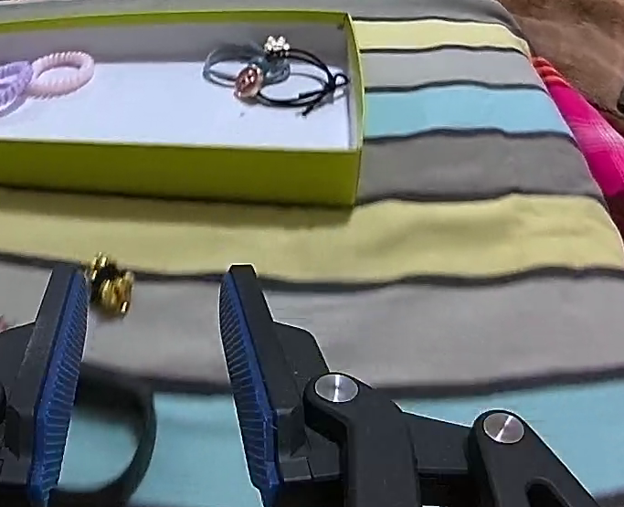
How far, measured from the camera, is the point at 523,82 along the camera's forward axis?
0.348 metres

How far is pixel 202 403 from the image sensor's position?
197 millimetres

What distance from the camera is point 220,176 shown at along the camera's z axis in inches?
10.11

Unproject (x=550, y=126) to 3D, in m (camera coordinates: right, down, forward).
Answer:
(0.148, -0.067, 0.314)

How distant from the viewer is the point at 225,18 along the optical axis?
1.155 feet

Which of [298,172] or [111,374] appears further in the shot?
[298,172]

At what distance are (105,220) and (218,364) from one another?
0.098m

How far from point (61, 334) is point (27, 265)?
16.5 cm

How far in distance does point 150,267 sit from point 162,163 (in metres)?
0.050

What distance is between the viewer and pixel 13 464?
6.6 centimetres

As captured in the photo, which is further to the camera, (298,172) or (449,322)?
(298,172)

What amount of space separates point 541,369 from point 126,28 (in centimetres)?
33.4

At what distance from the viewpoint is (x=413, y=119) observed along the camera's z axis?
1.042ft

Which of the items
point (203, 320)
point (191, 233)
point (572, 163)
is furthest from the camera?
point (572, 163)

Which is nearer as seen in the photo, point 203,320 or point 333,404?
point 333,404

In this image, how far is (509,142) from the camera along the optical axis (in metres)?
0.302

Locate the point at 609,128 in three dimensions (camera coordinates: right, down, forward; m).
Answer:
(0.274, -0.092, 0.447)

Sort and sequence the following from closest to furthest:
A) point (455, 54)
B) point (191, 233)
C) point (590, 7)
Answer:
point (191, 233) < point (455, 54) < point (590, 7)

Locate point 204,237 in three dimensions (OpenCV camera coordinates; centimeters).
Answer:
(-4.8, -0.7, 25.1)

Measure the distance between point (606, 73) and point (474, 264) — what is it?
15.84 inches

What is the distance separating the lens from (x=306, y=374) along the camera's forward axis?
93 mm

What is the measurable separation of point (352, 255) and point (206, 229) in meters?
0.068

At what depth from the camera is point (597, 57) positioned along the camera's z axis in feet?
1.739
